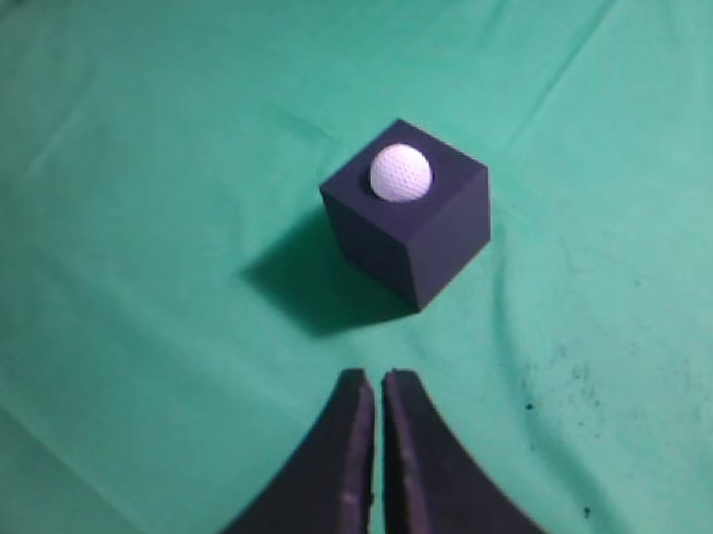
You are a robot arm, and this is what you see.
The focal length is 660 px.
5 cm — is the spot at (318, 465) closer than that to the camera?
no
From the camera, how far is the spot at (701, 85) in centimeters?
52.6
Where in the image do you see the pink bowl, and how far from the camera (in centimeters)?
pink bowl not visible
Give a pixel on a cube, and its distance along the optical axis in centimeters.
(422, 229), 39.9 cm
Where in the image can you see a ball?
(400, 171)
